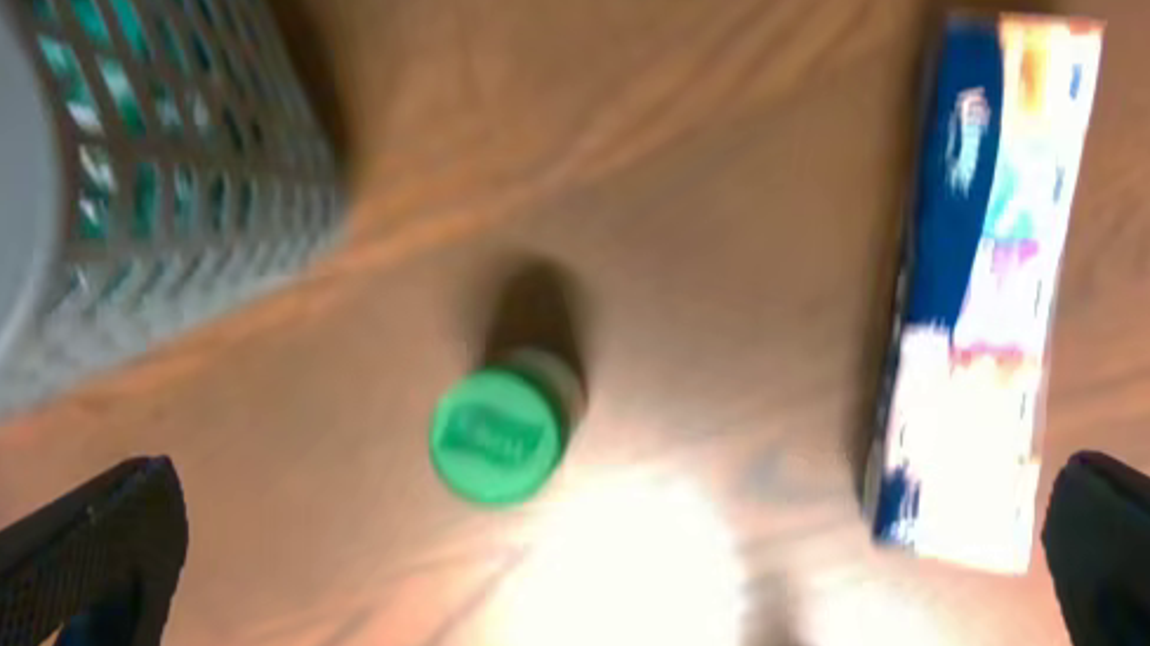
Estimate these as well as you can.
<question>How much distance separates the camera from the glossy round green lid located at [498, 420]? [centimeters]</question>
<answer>37 cm.</answer>
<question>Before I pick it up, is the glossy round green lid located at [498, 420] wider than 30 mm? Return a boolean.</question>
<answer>True</answer>
